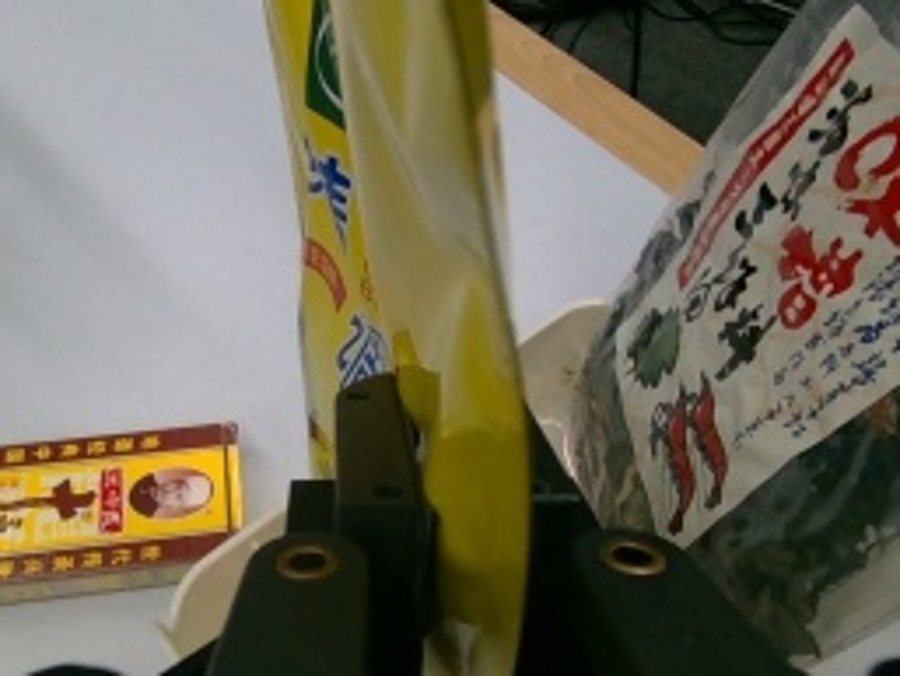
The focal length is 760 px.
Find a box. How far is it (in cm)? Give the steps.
Location: (82, 513)
Endpoints: (69, 437), (86, 591)
Size in pixels = √((86 - 69)² + (591 - 437)²) = 155 px
Physical size ≈ 6.2 cm
Depth = focal length × physical size / size in pixels = 760 × 6.2 / 155 = 30.4 cm
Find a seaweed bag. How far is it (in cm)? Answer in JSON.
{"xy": [838, 401], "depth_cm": 16.7}
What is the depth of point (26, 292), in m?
0.38
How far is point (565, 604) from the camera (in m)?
0.07
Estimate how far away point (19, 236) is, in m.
0.40
